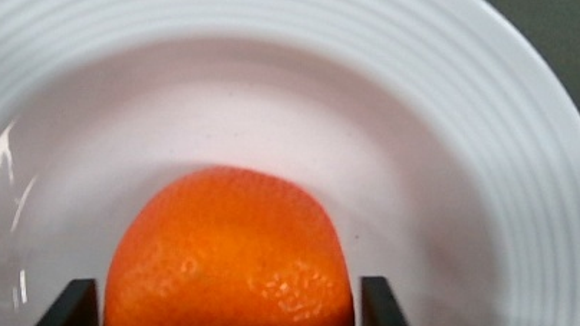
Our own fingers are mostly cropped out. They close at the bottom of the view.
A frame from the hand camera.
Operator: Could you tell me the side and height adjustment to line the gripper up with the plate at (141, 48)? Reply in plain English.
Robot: 2.3 centimeters left and 8.0 centimeters up in the gripper frame.
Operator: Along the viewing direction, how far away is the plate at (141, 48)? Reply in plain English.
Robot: Close to 14.8 centimeters.
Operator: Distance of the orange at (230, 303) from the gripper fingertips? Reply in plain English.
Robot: Around 4.7 centimeters to the orange at (230, 303).
